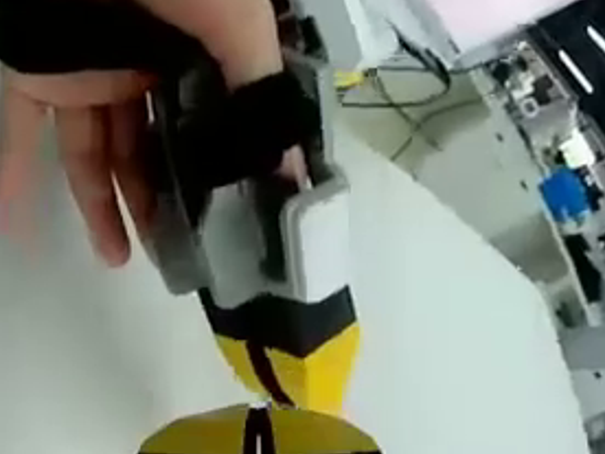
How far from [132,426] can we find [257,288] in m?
0.12

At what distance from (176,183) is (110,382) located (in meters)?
0.12

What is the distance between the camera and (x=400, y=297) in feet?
1.42

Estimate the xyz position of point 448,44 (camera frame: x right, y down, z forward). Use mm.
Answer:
(180, -216, 512)

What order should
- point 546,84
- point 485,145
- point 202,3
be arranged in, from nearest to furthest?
1. point 202,3
2. point 485,145
3. point 546,84

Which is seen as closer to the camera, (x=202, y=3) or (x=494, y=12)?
(x=202, y=3)

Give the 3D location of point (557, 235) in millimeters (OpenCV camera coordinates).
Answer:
(1372, 62, 2225)

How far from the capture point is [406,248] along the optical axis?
1.652ft

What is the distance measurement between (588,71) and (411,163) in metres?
3.05

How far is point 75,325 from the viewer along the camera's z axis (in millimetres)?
182

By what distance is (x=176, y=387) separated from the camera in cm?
20.8

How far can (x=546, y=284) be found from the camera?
251.4 cm

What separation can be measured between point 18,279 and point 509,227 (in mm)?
2525

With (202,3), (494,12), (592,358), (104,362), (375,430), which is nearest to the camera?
(202,3)

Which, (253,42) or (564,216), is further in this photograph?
(564,216)

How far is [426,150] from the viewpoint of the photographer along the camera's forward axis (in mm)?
3635

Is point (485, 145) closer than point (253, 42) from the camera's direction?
No

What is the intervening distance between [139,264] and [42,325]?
0.07 meters

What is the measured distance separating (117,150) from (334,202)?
75 mm

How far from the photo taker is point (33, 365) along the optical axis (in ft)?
0.52

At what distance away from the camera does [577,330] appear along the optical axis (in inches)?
74.54

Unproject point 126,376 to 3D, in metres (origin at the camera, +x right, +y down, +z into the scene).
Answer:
(-0.078, 0.068, 0.190)

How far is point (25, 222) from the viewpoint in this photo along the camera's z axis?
0.607 ft
